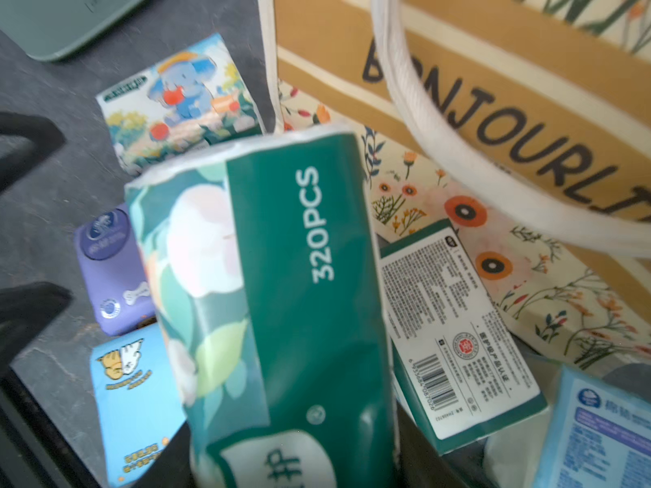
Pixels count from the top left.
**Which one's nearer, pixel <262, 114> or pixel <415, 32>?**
Pixel <415, 32>

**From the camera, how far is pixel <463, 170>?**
0.154 m

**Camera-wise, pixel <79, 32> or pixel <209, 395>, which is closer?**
Pixel <209, 395>

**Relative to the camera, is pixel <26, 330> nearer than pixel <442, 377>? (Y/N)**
Y

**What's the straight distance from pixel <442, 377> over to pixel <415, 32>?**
0.204 m

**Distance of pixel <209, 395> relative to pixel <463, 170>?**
0.153 m

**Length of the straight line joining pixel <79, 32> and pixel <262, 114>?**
0.249 m

